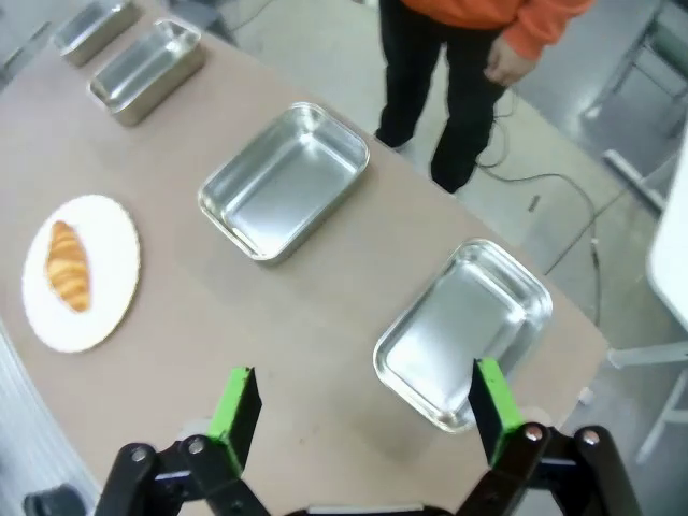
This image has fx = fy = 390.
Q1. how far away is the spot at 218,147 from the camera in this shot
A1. 49.7 centimeters.

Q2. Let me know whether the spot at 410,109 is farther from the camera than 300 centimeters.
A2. No.

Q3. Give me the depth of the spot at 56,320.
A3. 43.3 centimeters.

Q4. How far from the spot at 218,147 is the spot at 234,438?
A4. 46.8 centimeters.

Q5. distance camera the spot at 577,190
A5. 141.5 centimeters.

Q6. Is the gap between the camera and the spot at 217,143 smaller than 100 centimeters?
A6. Yes.

